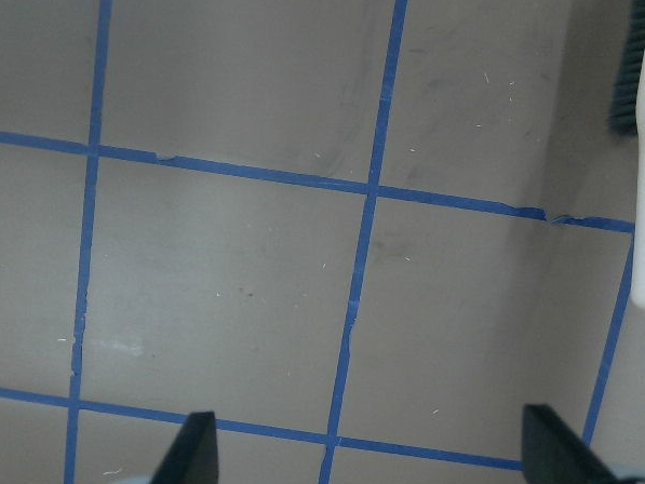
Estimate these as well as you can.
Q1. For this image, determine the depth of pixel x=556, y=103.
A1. Looks like 419 millimeters.

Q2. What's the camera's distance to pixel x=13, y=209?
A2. Maybe 445 millimeters.

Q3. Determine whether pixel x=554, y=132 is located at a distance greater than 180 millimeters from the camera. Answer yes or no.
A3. Yes.

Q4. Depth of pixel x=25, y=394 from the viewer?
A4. Pixel x=25, y=394 sits about 475 millimeters away.

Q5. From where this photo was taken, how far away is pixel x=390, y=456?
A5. Depth: 477 millimeters.

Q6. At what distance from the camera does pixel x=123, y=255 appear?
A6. Looks like 450 millimeters.

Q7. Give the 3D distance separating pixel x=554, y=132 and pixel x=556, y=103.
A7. Close to 24 millimeters.

